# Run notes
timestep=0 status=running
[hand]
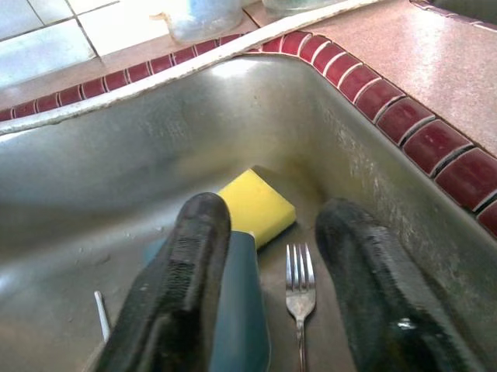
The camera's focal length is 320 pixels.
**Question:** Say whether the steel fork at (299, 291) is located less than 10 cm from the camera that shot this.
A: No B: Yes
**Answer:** A: No

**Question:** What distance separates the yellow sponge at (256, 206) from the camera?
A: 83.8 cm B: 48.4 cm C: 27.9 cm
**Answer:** C: 27.9 cm

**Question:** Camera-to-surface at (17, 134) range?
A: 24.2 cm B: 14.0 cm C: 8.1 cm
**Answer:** A: 24.2 cm

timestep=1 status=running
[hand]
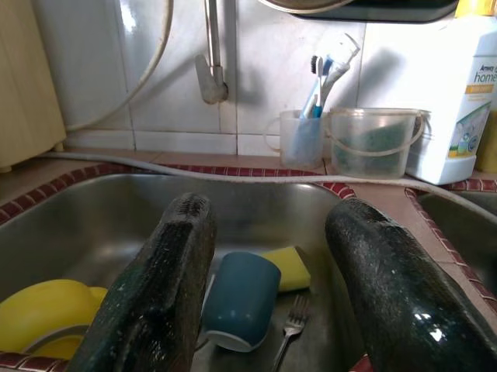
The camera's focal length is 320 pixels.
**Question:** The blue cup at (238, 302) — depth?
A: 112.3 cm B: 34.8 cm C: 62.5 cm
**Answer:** B: 34.8 cm

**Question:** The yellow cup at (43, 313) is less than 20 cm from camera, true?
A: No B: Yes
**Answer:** A: No

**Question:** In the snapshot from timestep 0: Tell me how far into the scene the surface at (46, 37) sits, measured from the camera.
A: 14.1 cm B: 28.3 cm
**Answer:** B: 28.3 cm

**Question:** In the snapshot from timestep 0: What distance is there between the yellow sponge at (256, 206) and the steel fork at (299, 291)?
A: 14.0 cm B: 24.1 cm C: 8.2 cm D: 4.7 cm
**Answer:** C: 8.2 cm

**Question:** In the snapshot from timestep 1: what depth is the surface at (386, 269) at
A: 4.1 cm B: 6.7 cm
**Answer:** B: 6.7 cm

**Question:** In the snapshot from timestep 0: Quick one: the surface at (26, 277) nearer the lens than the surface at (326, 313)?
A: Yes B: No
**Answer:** B: No

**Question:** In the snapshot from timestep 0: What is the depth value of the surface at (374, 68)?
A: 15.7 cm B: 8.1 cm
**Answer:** A: 15.7 cm

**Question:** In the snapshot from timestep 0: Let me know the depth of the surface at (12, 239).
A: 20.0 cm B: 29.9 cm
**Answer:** B: 29.9 cm

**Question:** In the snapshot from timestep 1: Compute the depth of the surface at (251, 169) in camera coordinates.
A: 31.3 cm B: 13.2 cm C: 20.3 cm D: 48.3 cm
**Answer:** D: 48.3 cm

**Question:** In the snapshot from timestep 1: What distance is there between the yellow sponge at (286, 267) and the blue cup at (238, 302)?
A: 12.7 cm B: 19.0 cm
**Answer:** A: 12.7 cm

